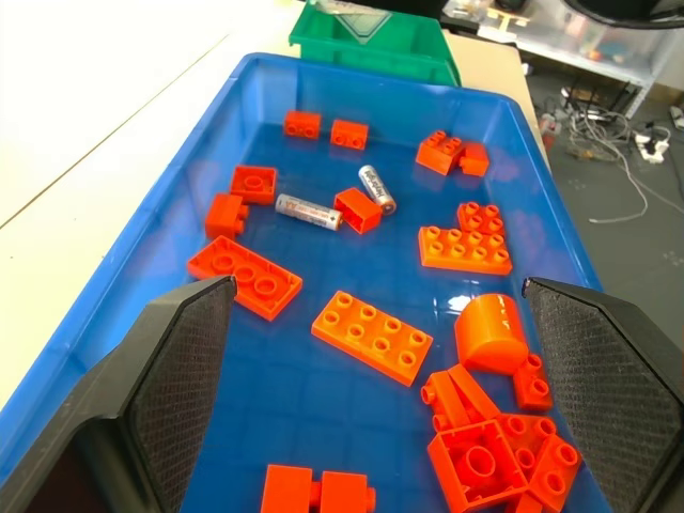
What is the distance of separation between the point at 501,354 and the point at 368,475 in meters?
0.088

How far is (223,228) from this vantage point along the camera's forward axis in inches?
10.16

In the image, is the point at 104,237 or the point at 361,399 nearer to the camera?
the point at 361,399

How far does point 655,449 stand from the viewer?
6.1 cm

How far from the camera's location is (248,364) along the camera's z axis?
0.698ft

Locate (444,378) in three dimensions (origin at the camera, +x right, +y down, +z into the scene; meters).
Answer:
(0.050, 0.057, 0.203)

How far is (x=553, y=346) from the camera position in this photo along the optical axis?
0.091 metres

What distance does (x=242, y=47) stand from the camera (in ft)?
1.613

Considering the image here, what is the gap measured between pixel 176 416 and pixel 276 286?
0.164 metres

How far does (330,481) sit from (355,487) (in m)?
0.010

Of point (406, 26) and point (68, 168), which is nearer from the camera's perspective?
point (68, 168)

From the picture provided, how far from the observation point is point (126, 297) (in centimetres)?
18.2

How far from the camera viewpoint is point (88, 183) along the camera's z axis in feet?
1.001

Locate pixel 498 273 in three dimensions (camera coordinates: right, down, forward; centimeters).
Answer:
(10.4, 0.8, 27.6)

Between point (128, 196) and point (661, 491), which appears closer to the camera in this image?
point (661, 491)

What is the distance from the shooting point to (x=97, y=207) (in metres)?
0.288

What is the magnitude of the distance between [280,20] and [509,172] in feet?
1.378

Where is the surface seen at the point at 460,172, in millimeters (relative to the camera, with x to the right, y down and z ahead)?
(102, -75, 358)

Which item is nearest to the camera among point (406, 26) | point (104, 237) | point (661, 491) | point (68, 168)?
point (661, 491)

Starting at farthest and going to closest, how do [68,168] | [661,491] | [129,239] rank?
[68,168]
[129,239]
[661,491]

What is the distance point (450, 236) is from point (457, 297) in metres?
0.044

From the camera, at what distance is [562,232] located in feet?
0.767

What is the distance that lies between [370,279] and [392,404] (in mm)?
80
